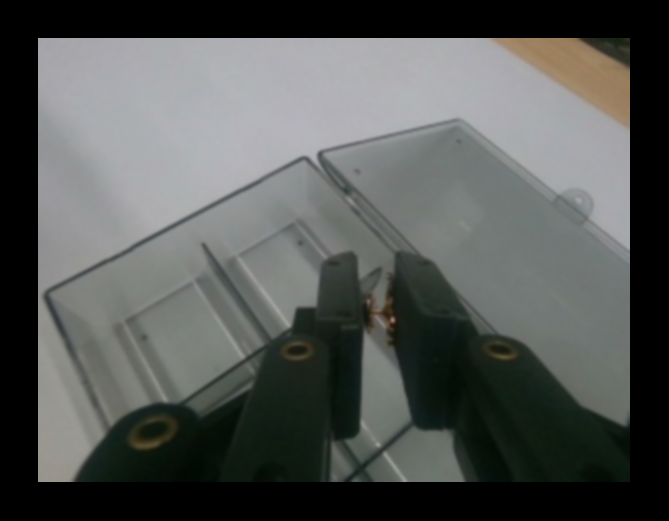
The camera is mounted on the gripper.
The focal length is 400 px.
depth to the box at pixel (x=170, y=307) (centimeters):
19.6
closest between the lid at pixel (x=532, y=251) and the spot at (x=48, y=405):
spot at (x=48, y=405)
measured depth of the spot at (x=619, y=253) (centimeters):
22.6
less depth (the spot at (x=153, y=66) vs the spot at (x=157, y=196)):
spot at (x=157, y=196)
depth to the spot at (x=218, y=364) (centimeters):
18.3
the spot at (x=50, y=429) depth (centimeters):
16.8
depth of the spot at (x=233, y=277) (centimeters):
20.4
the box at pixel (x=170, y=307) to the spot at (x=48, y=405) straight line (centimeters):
6.4
